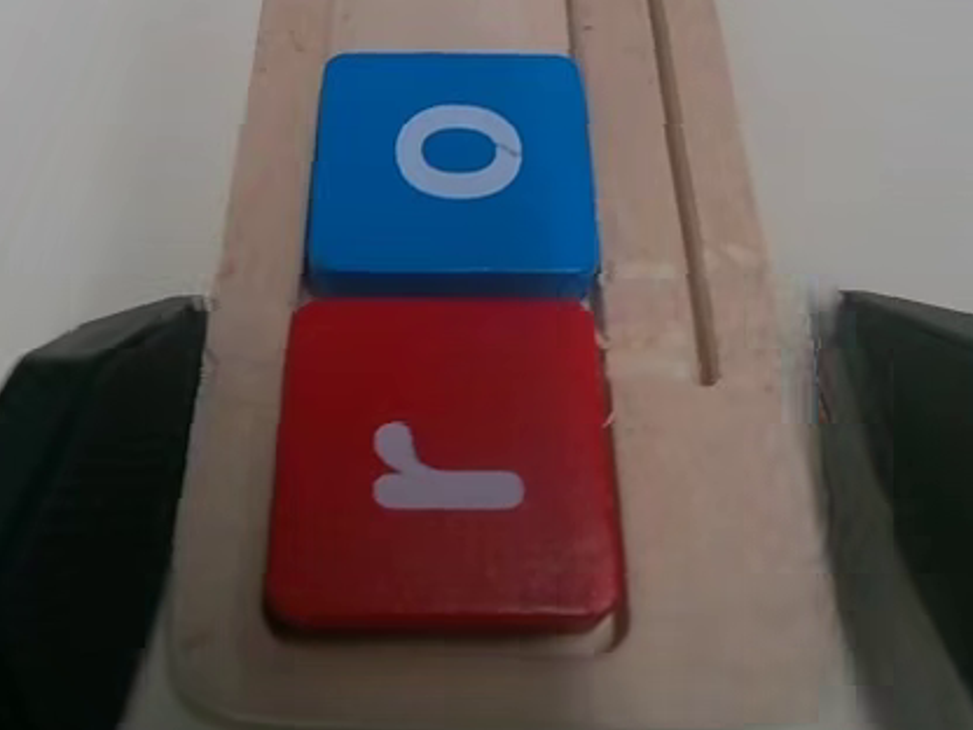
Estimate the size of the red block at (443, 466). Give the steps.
Real size ≈ 2.9 cm
Edges: (277, 466), (611, 466)
Apparent size = 611 - 277 = 334 px
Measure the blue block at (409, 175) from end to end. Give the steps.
Real size ≈ 2.9 cm
Edges: (312, 175), (590, 175)
Apparent size = 590 - 312 = 278 px
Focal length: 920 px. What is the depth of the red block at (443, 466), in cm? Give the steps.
Distance = focal length * real size / apparent size = 920 * 2.9 / 334 = 8.0 cm
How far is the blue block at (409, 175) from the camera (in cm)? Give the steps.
Distance = focal length * real size / apparent size = 920 * 2.9 / 278 = 9.6 cm
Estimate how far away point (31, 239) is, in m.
0.11
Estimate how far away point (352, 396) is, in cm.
8.3
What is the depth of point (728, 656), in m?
0.08
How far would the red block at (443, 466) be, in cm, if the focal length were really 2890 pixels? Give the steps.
Distance = focal length * real size / apparent size = 2890 * 2.9 / 334 = 25.1 cm
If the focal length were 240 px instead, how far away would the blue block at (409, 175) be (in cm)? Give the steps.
Distance = focal length * real size / apparent size = 240 * 2.9 / 278 = 2.5 cm
